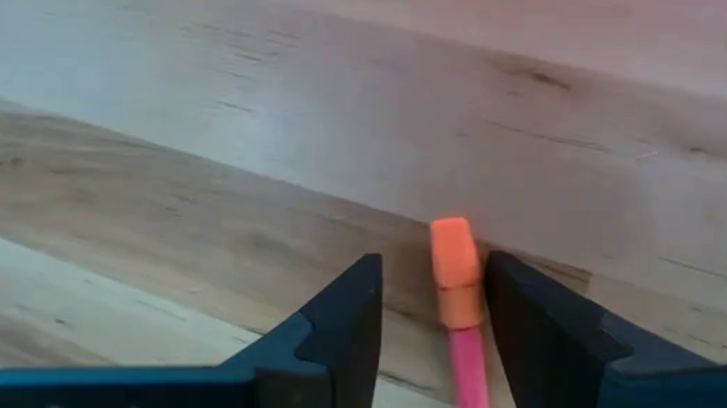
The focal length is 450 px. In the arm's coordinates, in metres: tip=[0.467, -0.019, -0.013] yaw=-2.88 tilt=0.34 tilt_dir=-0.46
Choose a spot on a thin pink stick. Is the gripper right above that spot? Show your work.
Thin pink stick: at (465, 339)
Going straight down, the gripper lands at: (442, 272)
Gap right in the image ~ 0.008 m
Gap up in the image ~ -0.010 m
Image right, in the arm's axes = (cos(yaw), sin(yaw)) = (cos(-2.88), sin(-2.88)) = (-0.966, -0.259)
Image up, in the arm's axes = (-sin(yaw), cos(yaw)) = (0.259, -0.966)
Move = gap right * image right + gap up * image up = 0.008 * (-0.966, -0.259) + (-0.010) * (0.259, -0.966) = (-0.010, 0.008) m
Target = tip + move = (0.467, -0.019) + (-0.010, 0.008) = (0.457, -0.011) m
Distance to move = sqrt((-0.010)**2 + 0.008**2) = 0.013 m
Lined up (within 0.02 m)? 0.013 < 0.02, so yes
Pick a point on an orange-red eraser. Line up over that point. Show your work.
Orange-red eraser: at (456, 272)
Going straight down, the gripper lands at: (442, 272)
Gap right in the image ~ 0.005 m
Gap up in the image ~ 0.004 m
Image right, in the arm's axes = (cos(yaw), sin(yaw)) = (cos(-2.88), sin(-2.88)) = (-0.966, -0.259)
Image up, in the arm's axes = (-sin(yaw), cos(yaw)) = (0.259, -0.966)
Move = gap right * image right + gap up * image up = 0.005 * (-0.966, -0.259) + 0.004 * (0.259, -0.966) = (-0.004, -0.005) m
Target = tip + move = (0.467, -0.019) + (-0.004, -0.005) = (0.463, -0.024) m
Distance to move = sqrt((-0.004)**2 + (-0.005)**2) = 0.006 m
Lined up before moving (within 0.02 m)? 0.006 < 0.02, so yes
